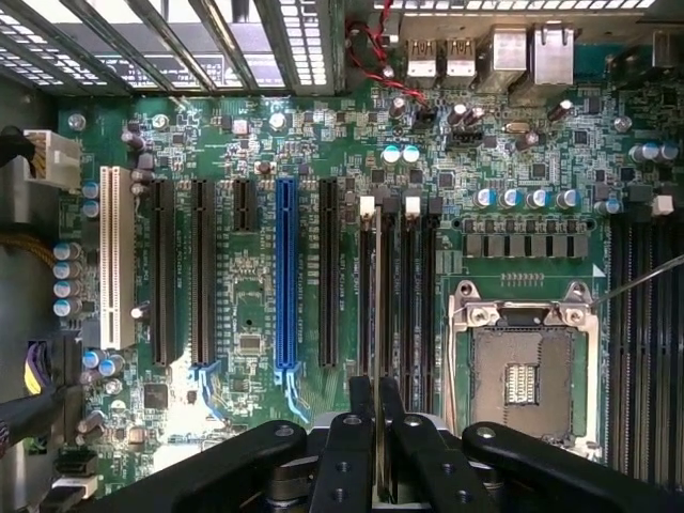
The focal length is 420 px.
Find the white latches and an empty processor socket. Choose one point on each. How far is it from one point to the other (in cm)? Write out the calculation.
White latches: pixel (369, 204), depth ≈ 19.1 cm
Empty processor socket: pixel (519, 369), depth ≈ 20.7 cm
Difference across the image ≈ 10.9 cm
Depth difference = 20.7 − 19.1 = 1.6 cm
Distance = √(difference across the image² + depth difference²) = √(10.9² + 1.6²) = 11.0 cm
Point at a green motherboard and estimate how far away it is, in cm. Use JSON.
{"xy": [247, 139], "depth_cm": 20.8}
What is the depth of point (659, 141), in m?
0.207
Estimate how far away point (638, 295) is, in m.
0.202
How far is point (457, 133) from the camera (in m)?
0.198
